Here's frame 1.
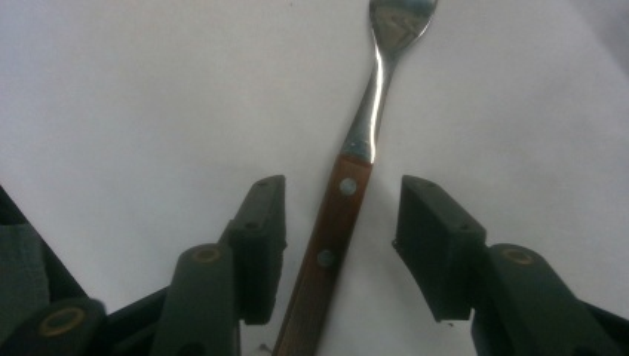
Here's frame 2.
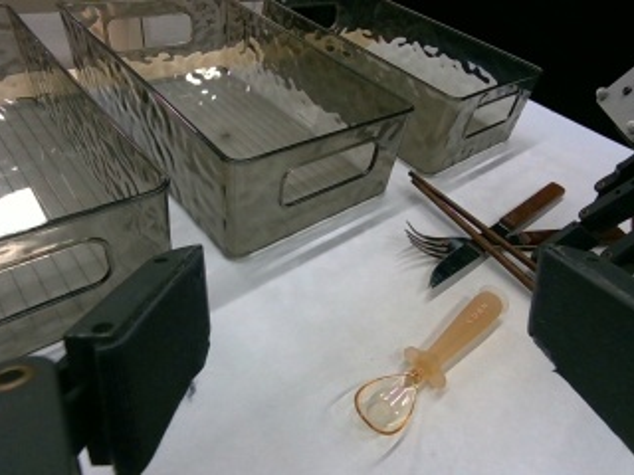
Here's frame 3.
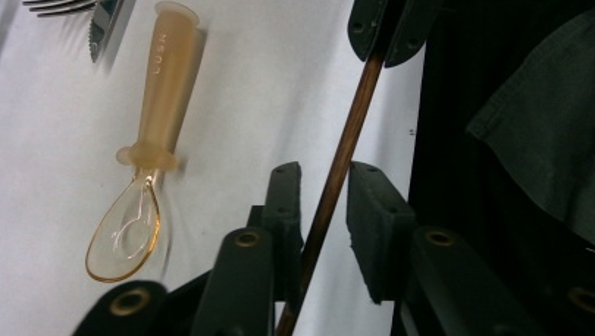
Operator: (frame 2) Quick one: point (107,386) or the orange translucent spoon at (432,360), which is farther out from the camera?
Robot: The orange translucent spoon at (432,360)
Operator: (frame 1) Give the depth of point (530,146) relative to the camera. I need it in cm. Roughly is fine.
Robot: 12 centimeters
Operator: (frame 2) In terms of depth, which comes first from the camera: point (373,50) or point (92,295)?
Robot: Point (92,295)
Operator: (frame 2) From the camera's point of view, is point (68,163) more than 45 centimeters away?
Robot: No
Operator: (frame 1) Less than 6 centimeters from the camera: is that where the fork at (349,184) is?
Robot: No
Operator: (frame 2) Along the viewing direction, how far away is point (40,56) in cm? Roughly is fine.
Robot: 31 centimeters
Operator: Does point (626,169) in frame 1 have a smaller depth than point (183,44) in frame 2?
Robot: Yes
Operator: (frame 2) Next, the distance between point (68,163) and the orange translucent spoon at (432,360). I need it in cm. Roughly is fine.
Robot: 29 centimeters
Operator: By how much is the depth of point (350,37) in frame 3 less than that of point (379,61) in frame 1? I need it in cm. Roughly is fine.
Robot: 3 centimeters
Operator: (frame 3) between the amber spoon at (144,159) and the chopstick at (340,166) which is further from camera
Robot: The amber spoon
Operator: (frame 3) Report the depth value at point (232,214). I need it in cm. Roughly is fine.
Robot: 15 centimeters
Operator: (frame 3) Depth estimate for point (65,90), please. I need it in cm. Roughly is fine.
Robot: 16 centimeters
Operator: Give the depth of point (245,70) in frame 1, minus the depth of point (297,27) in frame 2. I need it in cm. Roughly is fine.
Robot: -30 centimeters
